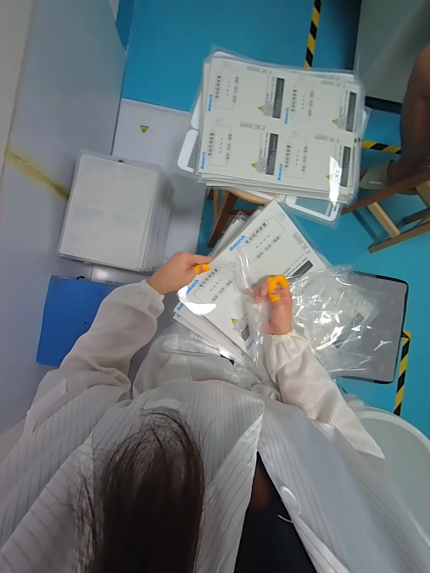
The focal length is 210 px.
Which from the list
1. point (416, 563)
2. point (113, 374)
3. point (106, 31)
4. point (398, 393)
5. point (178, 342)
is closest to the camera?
point (416, 563)

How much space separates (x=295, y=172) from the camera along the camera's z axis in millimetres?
509

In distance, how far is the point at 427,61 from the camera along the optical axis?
548 millimetres

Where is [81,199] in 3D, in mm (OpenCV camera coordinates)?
(-473, -309, 749)

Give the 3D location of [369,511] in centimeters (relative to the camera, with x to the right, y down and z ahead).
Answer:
(15.2, 22.1, 20.7)

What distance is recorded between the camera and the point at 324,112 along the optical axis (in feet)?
1.685

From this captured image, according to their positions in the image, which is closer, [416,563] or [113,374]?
[416,563]

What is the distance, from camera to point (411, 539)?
0.188 meters

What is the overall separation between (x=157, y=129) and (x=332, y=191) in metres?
1.030

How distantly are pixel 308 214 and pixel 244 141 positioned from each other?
232mm

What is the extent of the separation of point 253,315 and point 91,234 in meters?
0.681

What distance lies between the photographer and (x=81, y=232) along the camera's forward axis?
2.540 feet

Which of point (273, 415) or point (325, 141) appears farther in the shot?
point (325, 141)

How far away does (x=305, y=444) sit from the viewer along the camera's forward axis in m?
0.245

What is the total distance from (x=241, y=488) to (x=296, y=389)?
0.273m

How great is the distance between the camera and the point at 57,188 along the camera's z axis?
0.769 meters

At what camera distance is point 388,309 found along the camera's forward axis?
0.673 metres

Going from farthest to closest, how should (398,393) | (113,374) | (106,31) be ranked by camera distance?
(398,393), (106,31), (113,374)

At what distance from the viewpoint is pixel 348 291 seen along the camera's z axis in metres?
0.499

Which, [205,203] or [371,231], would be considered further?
[371,231]

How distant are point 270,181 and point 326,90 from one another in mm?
265

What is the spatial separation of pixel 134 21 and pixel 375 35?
50.52 inches

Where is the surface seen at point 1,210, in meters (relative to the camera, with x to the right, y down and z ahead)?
(-0.594, -0.213, 0.587)
